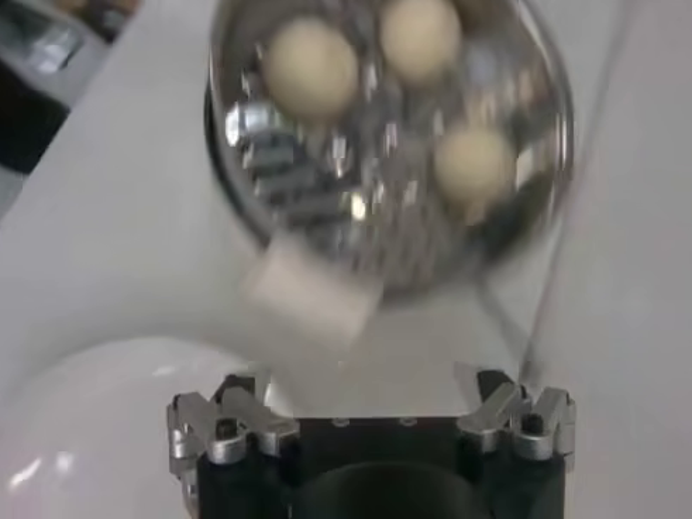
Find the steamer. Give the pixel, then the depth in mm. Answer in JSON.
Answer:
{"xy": [367, 233], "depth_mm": 398}

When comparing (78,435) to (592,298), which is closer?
(78,435)

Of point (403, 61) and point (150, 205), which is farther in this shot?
point (150, 205)

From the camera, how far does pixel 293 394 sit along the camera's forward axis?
19.42 inches

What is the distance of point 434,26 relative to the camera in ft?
1.34

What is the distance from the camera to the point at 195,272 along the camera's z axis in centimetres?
48.8

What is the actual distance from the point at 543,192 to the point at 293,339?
288mm

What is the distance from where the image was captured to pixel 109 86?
19.60 inches

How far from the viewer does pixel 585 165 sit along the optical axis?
0.66 m

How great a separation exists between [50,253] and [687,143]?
2.510ft

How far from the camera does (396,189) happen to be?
413mm

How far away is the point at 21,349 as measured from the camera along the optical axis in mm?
429

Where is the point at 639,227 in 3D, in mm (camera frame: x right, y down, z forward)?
(381, -41, 602)

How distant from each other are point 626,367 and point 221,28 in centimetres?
56.7

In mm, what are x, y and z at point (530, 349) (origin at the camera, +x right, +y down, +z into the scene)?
(230, 112, 577)

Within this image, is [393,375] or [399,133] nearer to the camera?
[399,133]

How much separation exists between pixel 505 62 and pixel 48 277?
0.48 meters

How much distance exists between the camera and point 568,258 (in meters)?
0.62
